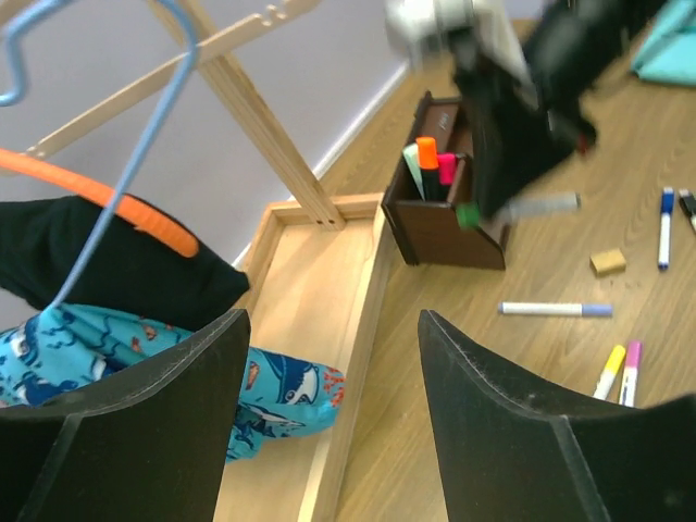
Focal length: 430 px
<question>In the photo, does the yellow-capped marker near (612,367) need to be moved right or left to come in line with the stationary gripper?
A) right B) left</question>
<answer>B</answer>
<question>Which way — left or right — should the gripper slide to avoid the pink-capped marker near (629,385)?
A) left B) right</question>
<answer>A</answer>
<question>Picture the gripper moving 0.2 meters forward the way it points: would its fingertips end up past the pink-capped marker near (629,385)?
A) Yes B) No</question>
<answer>A</answer>
